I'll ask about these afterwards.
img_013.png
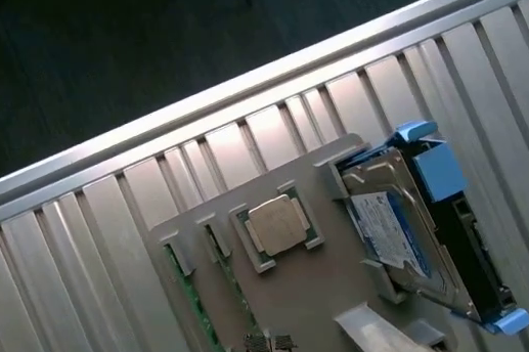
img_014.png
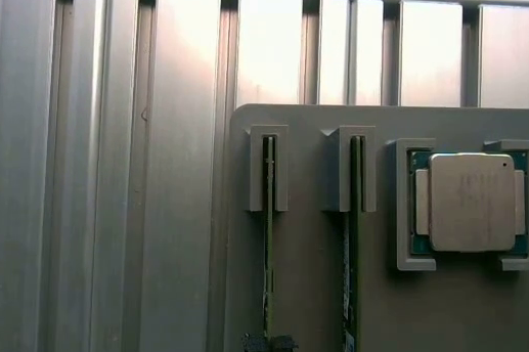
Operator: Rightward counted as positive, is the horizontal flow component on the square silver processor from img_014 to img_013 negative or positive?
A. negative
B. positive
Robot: A. negative
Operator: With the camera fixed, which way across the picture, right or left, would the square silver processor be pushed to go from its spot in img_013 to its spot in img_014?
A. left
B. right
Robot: B. right
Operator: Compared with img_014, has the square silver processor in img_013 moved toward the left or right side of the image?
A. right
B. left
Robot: B. left
